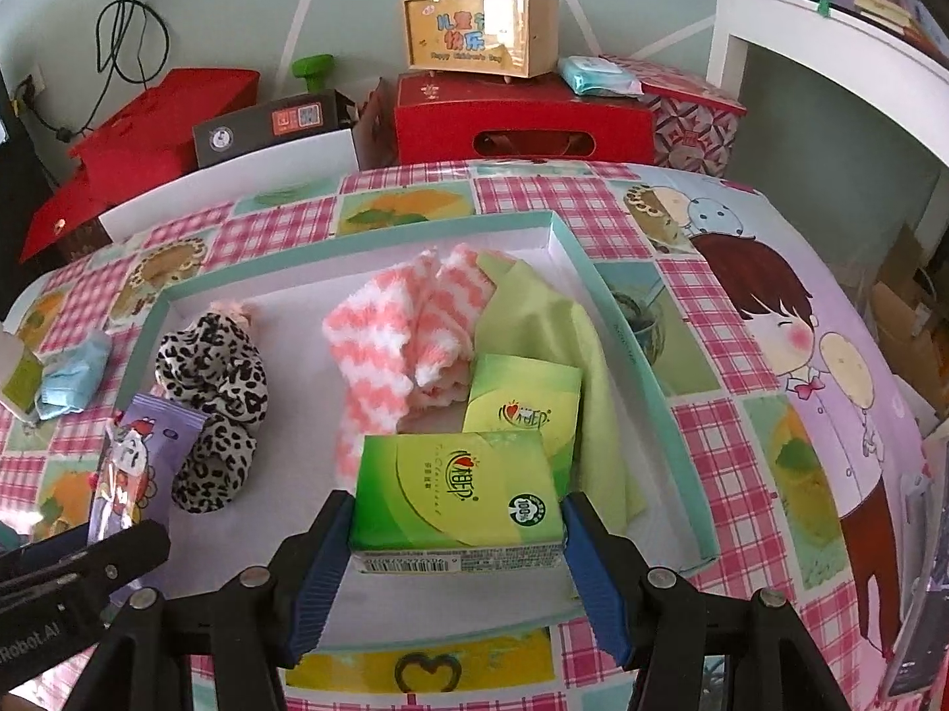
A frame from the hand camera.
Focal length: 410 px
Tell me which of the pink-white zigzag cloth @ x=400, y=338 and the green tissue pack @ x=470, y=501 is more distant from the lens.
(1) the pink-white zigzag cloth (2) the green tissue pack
1
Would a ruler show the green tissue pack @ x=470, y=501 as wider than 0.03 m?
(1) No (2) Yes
2
